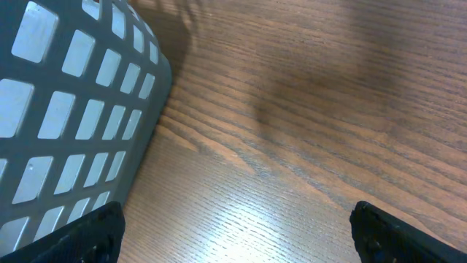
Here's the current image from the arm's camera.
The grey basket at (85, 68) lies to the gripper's left.
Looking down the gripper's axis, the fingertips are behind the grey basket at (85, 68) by 5.2 centimeters.
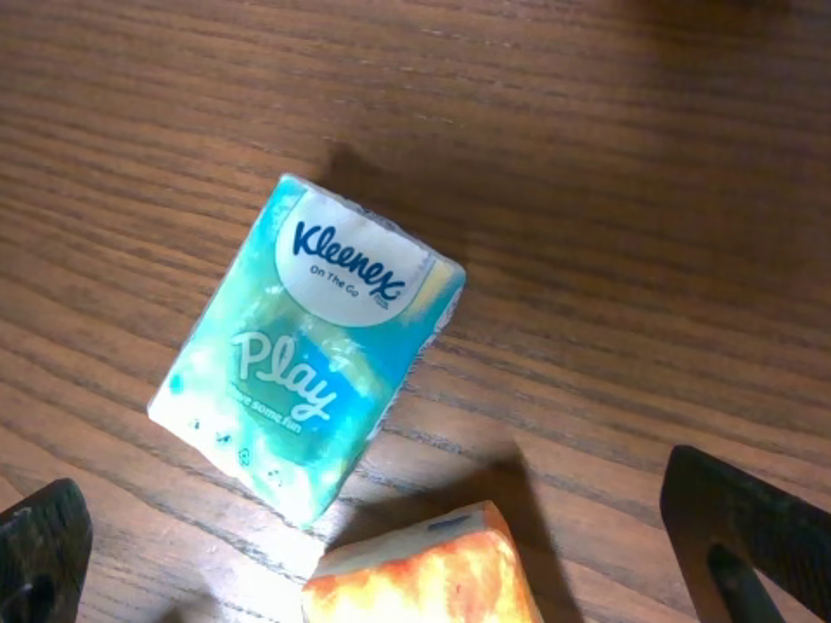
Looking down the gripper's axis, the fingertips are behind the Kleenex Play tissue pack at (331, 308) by 4.7 centimeters.
